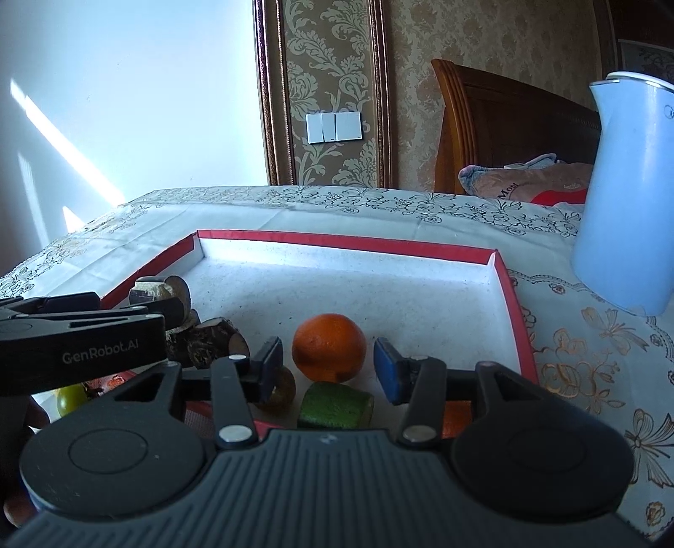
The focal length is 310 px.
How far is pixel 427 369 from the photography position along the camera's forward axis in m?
0.09

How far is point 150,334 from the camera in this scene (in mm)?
129

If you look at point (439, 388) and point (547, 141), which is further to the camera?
point (547, 141)

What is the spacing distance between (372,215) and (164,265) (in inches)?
11.18

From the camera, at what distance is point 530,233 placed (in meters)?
0.36

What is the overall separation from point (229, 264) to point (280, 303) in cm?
9.7

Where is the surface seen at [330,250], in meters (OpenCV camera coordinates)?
(0.003, -0.016, 0.296)

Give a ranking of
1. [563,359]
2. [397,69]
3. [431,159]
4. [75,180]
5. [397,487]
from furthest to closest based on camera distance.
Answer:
1. [431,159]
2. [397,69]
3. [75,180]
4. [563,359]
5. [397,487]

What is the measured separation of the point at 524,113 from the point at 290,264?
4.584ft

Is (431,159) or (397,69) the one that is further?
(431,159)

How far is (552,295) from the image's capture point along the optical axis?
23.8cm

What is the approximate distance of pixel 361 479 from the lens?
44 mm

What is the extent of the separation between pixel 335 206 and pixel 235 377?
16.62 inches

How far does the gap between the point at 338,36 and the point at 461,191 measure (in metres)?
0.67

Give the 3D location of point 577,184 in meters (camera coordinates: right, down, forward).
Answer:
(1.042, -0.340, 0.964)

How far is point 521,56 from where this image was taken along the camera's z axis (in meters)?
1.07

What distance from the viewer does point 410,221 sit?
1.354 ft

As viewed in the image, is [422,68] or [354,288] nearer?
[354,288]

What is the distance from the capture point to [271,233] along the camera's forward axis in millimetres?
310

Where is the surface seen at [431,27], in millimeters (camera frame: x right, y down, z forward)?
(393, -903, 880)

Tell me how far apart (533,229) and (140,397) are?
18.58 inches

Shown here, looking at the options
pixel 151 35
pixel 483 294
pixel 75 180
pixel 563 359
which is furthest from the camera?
pixel 75 180

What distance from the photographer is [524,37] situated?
1.03 metres
